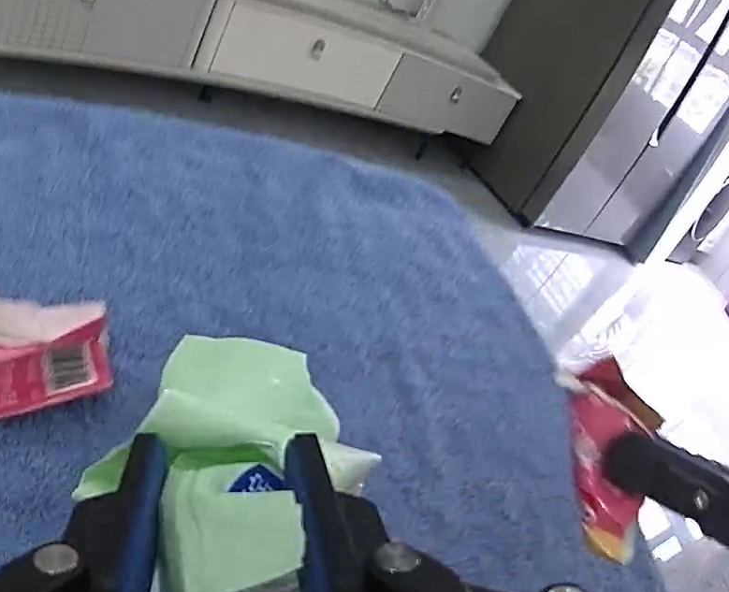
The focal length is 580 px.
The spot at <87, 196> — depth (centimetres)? Depth: 30.7 centimetres.
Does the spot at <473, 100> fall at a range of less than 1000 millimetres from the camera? no
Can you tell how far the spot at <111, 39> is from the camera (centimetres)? I'd estimate 116.4 centimetres.
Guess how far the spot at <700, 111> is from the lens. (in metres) I'd estimate 2.028 metres.
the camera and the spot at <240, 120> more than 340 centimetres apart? no
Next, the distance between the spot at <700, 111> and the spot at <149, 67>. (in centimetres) 210.9 centimetres
